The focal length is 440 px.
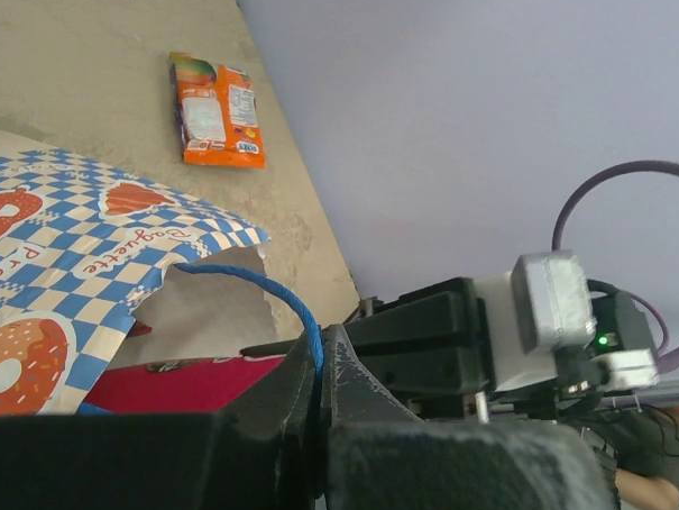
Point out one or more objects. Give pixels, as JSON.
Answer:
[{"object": "blue cord handle", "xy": [265, 287]}]

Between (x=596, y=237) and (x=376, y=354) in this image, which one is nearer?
(x=376, y=354)

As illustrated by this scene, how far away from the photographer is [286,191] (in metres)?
0.84

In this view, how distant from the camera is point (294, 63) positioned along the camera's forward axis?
35.17 inches

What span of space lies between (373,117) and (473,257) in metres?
0.34

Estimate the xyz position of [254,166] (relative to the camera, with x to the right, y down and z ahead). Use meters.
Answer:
(-0.137, -0.141, 0.706)

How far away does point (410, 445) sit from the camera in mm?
31

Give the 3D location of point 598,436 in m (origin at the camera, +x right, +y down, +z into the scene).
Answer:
(0.496, 0.347, 0.813)

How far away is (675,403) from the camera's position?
75.1 cm

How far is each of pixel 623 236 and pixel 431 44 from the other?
0.47 m

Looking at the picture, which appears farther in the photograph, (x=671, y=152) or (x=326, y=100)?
(x=326, y=100)

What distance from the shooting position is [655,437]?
0.75 m

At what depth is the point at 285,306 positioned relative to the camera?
746 millimetres

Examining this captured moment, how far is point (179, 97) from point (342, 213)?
1.407 ft

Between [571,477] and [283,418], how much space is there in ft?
0.17

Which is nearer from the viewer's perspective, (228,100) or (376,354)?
(376,354)

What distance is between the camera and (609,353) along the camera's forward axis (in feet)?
0.76

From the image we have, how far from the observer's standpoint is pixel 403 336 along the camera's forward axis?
234 millimetres
